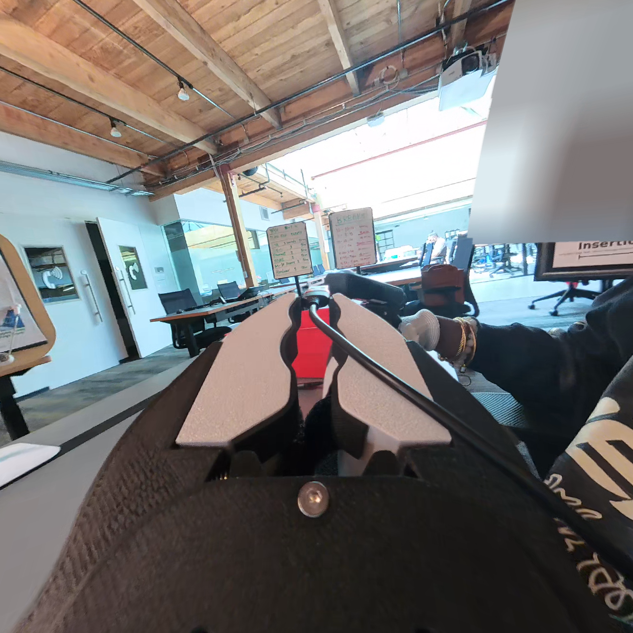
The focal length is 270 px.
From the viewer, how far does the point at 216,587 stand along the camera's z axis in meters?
0.040

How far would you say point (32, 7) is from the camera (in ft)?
7.228

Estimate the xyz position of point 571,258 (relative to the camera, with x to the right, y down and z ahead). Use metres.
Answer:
(0.442, -0.100, 0.461)

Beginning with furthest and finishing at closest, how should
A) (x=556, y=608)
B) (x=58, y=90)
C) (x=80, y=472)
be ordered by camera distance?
(x=58, y=90) > (x=80, y=472) > (x=556, y=608)

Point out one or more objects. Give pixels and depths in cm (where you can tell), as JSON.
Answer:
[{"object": "red bin", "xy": [313, 342], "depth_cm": 47.5}, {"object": "black usb cable", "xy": [393, 383]}]

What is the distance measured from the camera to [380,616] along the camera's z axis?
3.7 cm

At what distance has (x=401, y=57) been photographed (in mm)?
3434

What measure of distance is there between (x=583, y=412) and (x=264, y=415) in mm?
414

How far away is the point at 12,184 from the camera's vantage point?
351.6 centimetres

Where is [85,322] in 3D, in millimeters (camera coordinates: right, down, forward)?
(-3557, 99, 4091)

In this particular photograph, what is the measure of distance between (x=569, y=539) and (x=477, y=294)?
186.02 inches

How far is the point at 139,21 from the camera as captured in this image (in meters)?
2.472

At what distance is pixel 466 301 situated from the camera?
6.845ft

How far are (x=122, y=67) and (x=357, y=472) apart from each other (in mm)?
4501

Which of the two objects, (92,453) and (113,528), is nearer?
(113,528)

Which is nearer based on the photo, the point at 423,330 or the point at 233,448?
the point at 233,448

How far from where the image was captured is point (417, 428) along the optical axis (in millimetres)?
66

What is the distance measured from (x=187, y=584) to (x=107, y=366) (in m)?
5.489
